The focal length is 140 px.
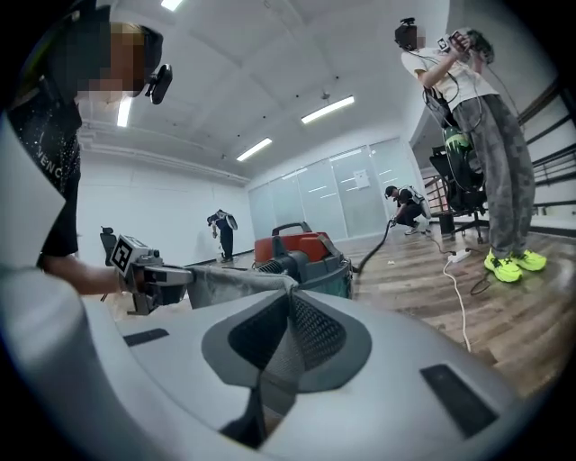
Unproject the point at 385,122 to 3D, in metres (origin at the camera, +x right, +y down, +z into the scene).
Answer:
(2.721, -2.985, 2.792)

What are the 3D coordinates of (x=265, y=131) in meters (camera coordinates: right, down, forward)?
(-0.794, -3.125, 3.843)

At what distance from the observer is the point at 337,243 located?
342.2cm

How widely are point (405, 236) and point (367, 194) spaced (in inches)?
62.76

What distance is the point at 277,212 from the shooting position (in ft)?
15.65

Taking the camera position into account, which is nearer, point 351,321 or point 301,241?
point 351,321

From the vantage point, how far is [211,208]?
13.879 ft

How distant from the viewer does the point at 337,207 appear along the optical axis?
12.259ft

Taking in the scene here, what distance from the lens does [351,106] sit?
3.00 metres

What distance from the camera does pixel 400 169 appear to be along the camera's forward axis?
9.325ft

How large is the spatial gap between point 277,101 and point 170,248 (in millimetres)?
4948

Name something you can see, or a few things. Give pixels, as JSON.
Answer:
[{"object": "cloth", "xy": [229, 284]}]

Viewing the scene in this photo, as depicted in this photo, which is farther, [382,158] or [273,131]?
[273,131]

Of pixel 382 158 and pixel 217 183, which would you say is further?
pixel 217 183

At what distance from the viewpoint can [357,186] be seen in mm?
3426

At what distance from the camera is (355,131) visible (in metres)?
3.26

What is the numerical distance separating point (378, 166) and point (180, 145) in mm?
6040

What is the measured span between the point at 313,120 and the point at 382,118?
2.08m
